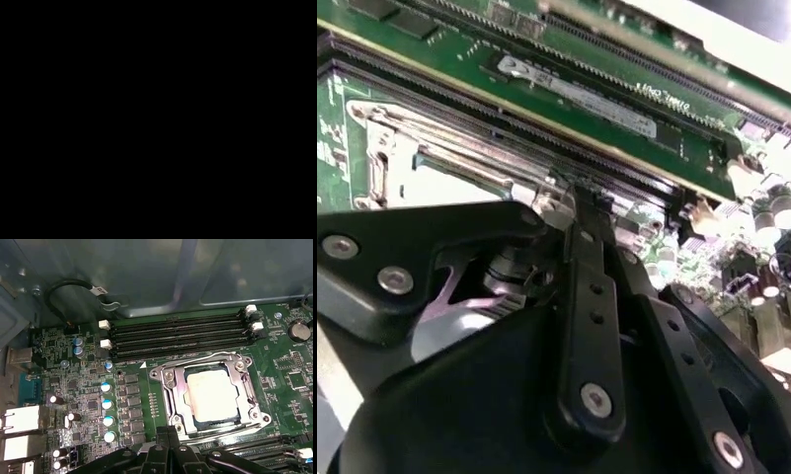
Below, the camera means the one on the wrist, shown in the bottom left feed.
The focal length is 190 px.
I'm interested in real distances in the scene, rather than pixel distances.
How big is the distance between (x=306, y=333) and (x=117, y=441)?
0.711 ft

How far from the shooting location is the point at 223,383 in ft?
0.578

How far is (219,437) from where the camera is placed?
0.166 m

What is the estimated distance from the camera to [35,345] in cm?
18.2

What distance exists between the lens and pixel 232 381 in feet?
0.584

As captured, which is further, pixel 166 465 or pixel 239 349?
pixel 239 349

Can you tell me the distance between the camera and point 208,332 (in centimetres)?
20.1

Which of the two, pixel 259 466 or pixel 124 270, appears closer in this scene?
pixel 259 466

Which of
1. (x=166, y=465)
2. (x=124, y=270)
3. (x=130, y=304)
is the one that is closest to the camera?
(x=166, y=465)

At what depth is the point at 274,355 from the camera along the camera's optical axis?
19.7 cm

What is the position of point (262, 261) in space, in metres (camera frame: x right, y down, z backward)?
(0.088, -0.080, -0.157)

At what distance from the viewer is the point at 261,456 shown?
0.161 meters

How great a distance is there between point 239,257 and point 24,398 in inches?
8.12

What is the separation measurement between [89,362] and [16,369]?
0.058 m

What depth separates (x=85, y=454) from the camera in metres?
0.158

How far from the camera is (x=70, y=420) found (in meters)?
0.155

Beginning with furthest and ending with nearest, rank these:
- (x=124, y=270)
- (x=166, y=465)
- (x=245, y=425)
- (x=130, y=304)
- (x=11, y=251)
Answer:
(x=130, y=304)
(x=245, y=425)
(x=124, y=270)
(x=11, y=251)
(x=166, y=465)

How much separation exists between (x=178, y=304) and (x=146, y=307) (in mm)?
33

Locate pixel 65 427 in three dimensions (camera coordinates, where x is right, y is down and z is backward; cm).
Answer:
(-7.6, 5.9, -16.3)

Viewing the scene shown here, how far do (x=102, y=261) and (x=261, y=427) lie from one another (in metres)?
0.189

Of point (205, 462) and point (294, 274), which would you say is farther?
point (294, 274)

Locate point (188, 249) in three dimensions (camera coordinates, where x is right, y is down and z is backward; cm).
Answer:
(2.4, -7.7, -13.7)

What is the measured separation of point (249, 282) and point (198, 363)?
3.52 inches
